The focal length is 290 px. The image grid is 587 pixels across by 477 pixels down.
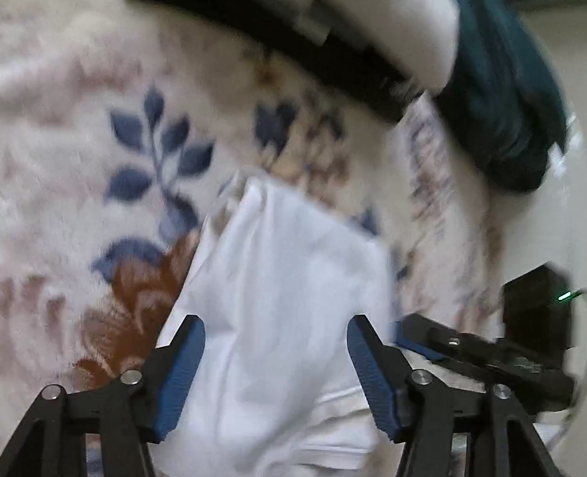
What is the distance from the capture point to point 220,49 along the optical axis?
6.95 inches

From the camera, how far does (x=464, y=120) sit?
474 millimetres

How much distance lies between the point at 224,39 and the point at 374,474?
21.44 inches

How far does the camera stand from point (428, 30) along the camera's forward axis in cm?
21.7

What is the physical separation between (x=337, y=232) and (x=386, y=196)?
0.117 meters

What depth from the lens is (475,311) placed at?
67.8 cm

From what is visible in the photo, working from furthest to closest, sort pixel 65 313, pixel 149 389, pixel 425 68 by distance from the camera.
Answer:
pixel 425 68 → pixel 65 313 → pixel 149 389

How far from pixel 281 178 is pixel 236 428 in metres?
0.176

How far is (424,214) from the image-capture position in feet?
1.312

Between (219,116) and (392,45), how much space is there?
0.639 feet

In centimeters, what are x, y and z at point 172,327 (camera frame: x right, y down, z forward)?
(-6.4, 4.7, 13.8)

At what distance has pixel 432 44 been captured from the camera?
22.7 centimetres

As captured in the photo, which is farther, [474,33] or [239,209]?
[474,33]

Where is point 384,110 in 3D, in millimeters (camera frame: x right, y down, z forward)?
(112, -155, 316)

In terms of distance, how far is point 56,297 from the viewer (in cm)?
10.0

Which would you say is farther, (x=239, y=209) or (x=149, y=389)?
(x=239, y=209)

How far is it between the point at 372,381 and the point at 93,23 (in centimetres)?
23.7

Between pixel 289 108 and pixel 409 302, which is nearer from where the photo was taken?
pixel 289 108

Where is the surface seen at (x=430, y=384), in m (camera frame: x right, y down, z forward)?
(0.042, 0.044, 0.073)

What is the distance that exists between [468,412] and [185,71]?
223 mm

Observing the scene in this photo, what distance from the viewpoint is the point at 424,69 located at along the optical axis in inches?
9.67

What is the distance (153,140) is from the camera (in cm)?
14.3

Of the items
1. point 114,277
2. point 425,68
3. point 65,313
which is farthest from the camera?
point 425,68
